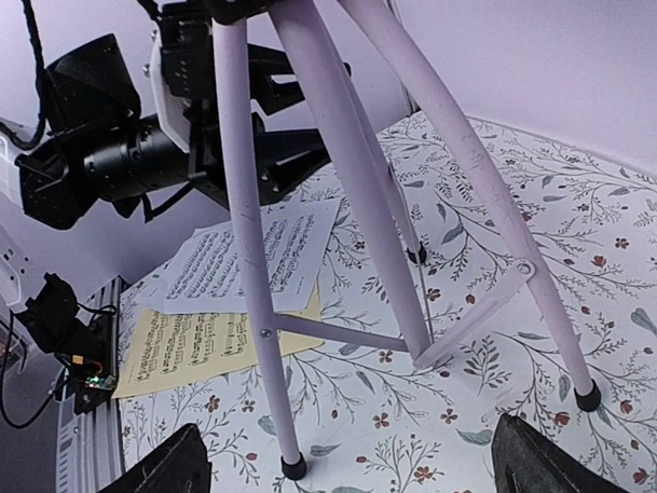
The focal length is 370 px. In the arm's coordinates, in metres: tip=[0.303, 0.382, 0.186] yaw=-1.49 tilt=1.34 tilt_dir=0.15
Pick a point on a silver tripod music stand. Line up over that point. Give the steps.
Silver tripod music stand: pixel (343, 124)
Going straight down, the gripper lands: below the image
Gap right in the image ~ 0.015 m
Gap up in the image ~ 0.114 m
Image right, in the arm's axes = (cos(yaw), sin(yaw)) = (cos(-1.49), sin(-1.49)) = (0.081, -0.997)
Image up, in the arm's axes = (-sin(yaw), cos(yaw)) = (0.997, 0.081)
Move = gap right * image right + gap up * image up = 0.015 * (0.081, -0.997) + 0.114 * (0.997, 0.081) = (0.115, -0.006) m
Target = tip + move = (0.303, 0.382) + (0.115, -0.006) = (0.418, 0.376) m
Distance to move = sqrt(0.115**2 + (-0.006)**2) = 0.115 m
Lined up to begin with (within 0.02 m)? 0.115 >= 0.02, so no
